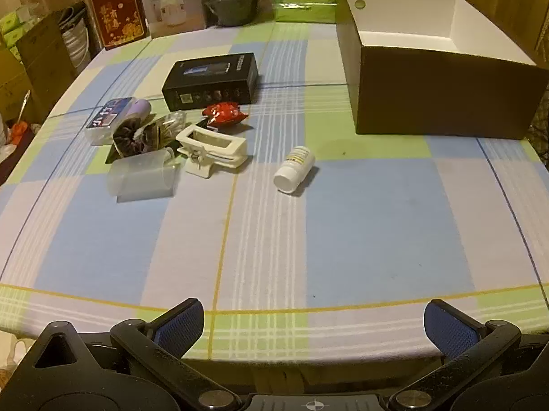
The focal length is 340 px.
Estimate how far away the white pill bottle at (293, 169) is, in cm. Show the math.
True size ≈ 5.3 cm
Edge pixels: (279, 189), (308, 148)
Size in pixels = √((308 − 279)² + (189 − 148)²) = 50 px
Depth = focal length × true size ÷ size in pixels = 340 × 5.3 ÷ 50 = 36.0 cm
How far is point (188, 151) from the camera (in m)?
0.36
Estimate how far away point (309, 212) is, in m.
0.33
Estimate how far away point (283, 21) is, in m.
0.64
